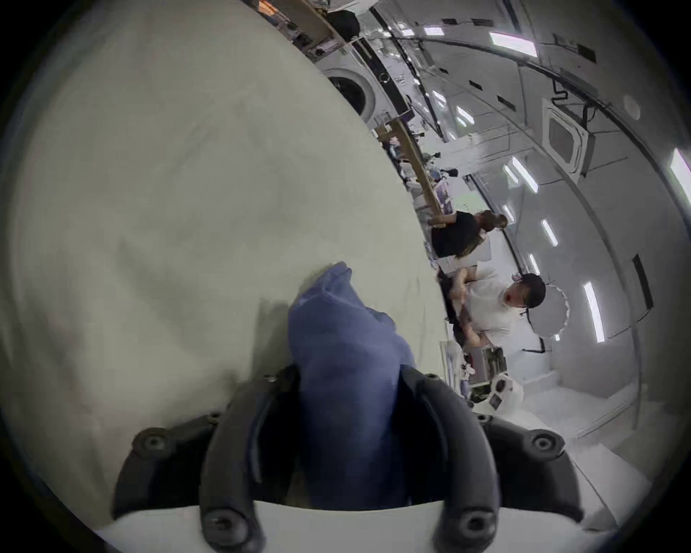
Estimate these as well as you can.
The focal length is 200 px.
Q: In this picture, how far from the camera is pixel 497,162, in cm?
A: 491.2 centimetres
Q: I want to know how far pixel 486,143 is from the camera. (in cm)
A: 450.1 centimetres
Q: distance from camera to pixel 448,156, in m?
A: 5.106 metres
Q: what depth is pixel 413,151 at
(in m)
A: 1.234 metres
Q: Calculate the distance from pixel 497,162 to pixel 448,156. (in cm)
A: 190.3 centimetres
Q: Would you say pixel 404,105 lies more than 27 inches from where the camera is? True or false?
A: true
